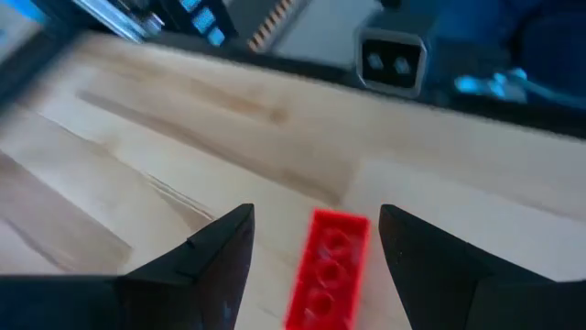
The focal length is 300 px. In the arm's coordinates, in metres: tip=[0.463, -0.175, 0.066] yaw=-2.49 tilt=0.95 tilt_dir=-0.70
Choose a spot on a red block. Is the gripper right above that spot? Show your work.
Red block: at (324, 301)
Going straight down, the gripper lands at: (344, 255)
Offset right in the image ≈ -0.012 m
Offset up in the image ≈ -0.021 m
Image right, in the arm's axes = (cos(yaw), sin(yaw)) = (cos(-2.49), sin(-2.49)) = (-0.795, -0.606)
Image up, in the arm's axes = (-sin(yaw), cos(yaw)) = (0.606, -0.795)
Move = offset right · image right + offset up · image up = -0.012 · (-0.795, -0.606) + (-0.021) · (0.606, -0.795) = (-0.003, 0.024) m
Goal = tip + move = (0.463, -0.175) + (-0.003, 0.024) = (0.460, -0.151) m
Length of the move = √((-0.003)² + 0.024²) = 0.024 m
Lined up (within 0.02 m)? 0.024 ≥ 0.02, so no
